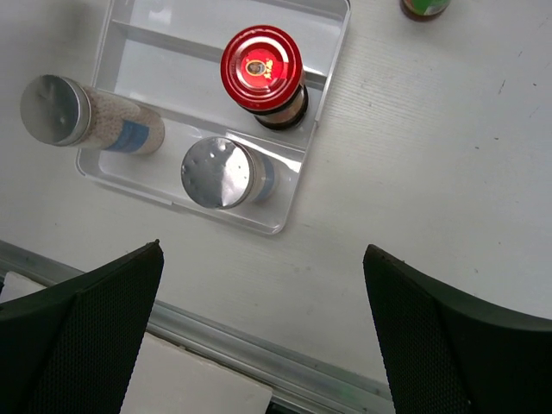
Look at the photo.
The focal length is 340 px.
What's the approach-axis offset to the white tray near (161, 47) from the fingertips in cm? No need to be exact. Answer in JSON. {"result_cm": 34}
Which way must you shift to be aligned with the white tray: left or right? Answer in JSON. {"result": "left"}
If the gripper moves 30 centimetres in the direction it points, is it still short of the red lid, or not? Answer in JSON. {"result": false}
